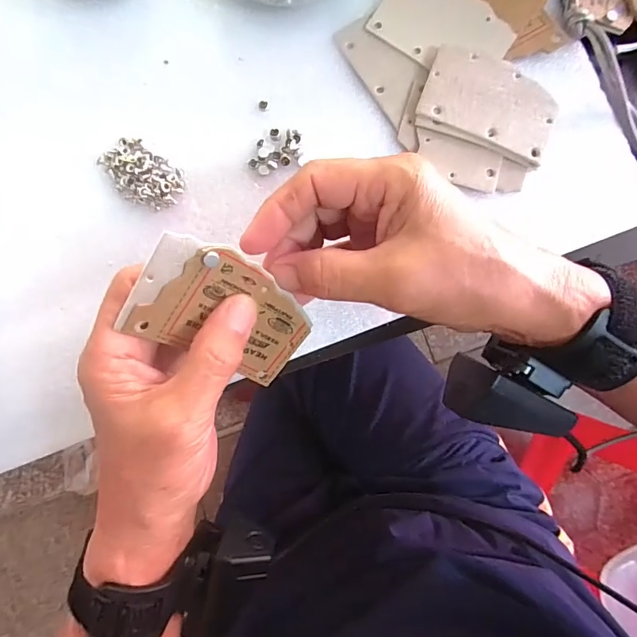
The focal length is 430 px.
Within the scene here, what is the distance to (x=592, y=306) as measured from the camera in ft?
0.605

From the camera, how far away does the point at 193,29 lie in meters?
0.287

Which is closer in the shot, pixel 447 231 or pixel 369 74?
pixel 447 231

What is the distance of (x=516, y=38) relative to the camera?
11.20 inches

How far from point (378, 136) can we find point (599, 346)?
0.177 metres

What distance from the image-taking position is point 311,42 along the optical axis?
0.937ft

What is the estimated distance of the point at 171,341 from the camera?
208 millimetres

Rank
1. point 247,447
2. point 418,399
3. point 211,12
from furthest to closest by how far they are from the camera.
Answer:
point 247,447 > point 418,399 > point 211,12

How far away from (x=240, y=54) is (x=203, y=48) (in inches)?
0.98

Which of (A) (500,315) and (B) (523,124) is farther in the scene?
(B) (523,124)

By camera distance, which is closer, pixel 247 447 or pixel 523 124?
pixel 523 124

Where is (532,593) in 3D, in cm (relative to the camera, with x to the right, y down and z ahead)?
(14.0, 18.0, 28.4)

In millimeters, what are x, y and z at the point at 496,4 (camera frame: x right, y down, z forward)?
(118, -207, 287)

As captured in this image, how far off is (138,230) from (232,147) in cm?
7.9

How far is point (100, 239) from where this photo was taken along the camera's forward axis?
26.8 cm

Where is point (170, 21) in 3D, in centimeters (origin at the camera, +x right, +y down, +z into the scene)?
(-9.8, -19.6, 28.7)

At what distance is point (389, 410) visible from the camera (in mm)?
428

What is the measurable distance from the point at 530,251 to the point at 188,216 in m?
0.195

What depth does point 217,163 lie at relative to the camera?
0.904 feet

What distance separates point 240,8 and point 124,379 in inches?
9.98

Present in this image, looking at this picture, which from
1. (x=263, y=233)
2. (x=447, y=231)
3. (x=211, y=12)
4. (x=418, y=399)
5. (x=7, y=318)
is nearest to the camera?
(x=447, y=231)

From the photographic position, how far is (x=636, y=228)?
28.7 cm

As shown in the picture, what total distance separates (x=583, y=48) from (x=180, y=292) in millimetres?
307
